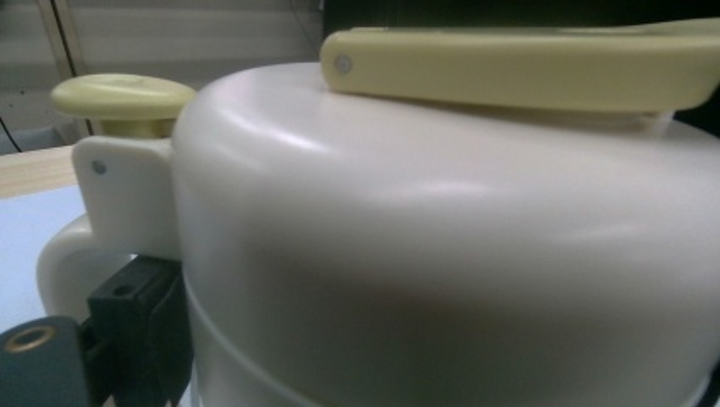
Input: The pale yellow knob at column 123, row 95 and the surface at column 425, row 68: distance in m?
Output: 0.06
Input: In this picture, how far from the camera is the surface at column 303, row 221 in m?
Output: 0.05
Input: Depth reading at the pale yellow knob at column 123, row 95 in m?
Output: 0.07
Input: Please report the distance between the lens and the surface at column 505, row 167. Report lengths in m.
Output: 0.05
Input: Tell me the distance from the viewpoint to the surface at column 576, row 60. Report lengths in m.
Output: 0.06
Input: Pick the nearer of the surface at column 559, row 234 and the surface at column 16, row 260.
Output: surface at column 559, row 234
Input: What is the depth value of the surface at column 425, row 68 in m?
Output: 0.06
